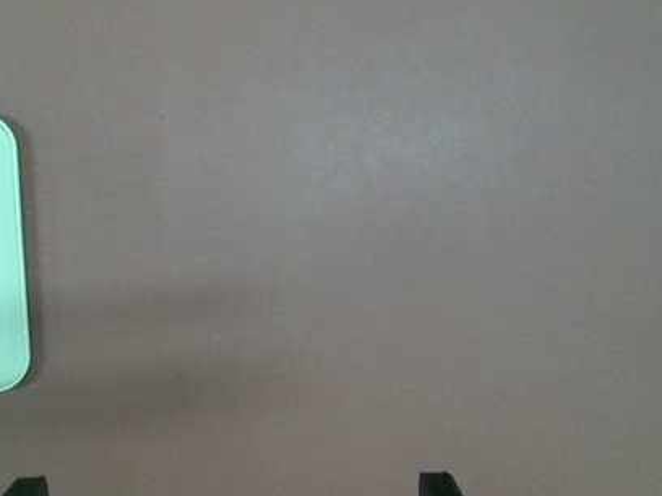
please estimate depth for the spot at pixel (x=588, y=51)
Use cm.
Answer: 61.8
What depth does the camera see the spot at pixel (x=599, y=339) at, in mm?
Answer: 637
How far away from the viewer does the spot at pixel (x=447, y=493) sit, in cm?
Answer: 13.6
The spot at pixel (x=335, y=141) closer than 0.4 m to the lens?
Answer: Nope
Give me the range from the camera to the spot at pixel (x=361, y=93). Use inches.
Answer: 23.6
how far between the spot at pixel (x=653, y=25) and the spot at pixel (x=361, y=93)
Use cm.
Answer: 28.6
